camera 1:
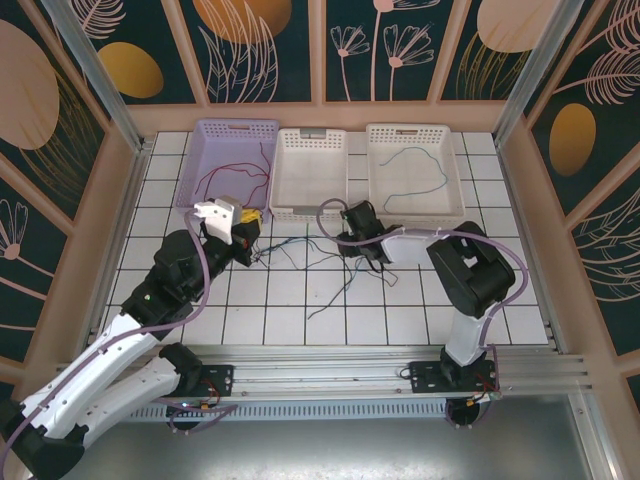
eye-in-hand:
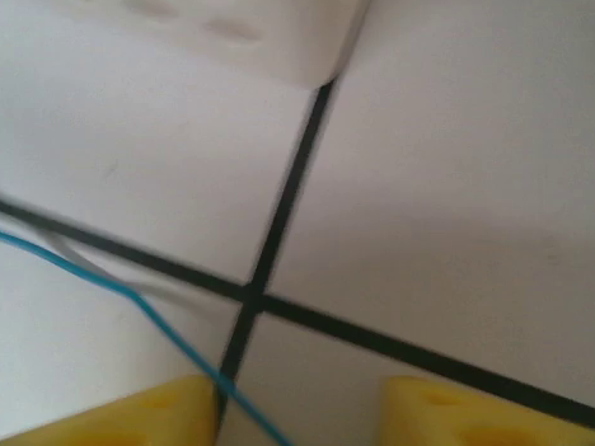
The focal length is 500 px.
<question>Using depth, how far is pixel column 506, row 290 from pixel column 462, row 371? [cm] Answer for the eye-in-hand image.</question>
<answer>1.7</answer>
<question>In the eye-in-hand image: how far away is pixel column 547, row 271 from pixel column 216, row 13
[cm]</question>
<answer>7.3</answer>
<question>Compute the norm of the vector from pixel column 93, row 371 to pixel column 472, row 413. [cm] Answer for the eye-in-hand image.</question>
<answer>7.0</answer>
